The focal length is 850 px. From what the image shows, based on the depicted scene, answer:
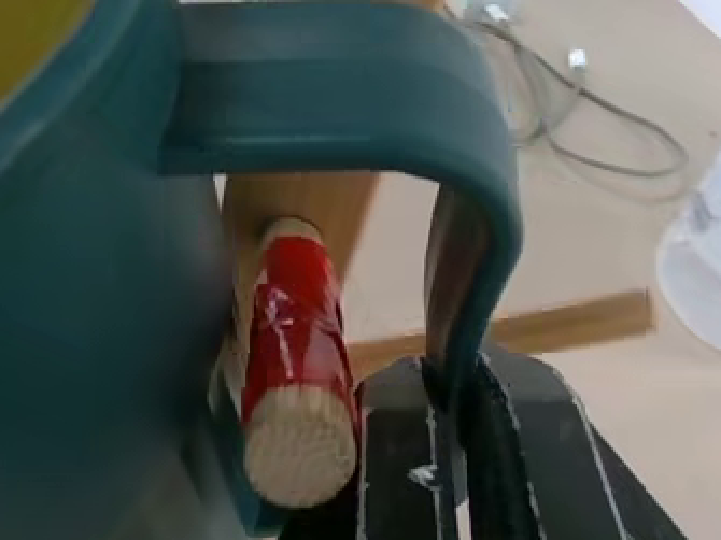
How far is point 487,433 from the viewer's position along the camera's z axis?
7.4 cm

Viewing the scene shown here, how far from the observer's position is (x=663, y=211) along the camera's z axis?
44.5 centimetres

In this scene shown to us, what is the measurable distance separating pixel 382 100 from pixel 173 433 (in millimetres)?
34

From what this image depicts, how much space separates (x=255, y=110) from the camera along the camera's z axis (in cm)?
6.1

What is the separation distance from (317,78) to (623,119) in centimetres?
47.0

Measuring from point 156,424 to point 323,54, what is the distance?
33mm

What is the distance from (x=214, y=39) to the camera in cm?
6.3

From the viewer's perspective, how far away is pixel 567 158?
461 mm

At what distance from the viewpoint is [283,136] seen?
61mm

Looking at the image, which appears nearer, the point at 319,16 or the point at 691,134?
the point at 319,16

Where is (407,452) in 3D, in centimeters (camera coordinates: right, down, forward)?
(0.4, 1.5, 7.0)

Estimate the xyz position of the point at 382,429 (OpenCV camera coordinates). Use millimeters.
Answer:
(2, 14, 73)

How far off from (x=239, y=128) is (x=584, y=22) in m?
0.556

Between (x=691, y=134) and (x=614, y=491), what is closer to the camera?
(x=614, y=491)

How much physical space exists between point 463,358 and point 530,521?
2.0cm

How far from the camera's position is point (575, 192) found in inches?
17.35

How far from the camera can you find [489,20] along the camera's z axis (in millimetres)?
541

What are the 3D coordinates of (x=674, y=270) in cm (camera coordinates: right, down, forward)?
(14.7, 0.0, 39.6)

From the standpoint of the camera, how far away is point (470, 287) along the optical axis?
0.074m

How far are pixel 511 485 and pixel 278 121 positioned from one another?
0.033 meters
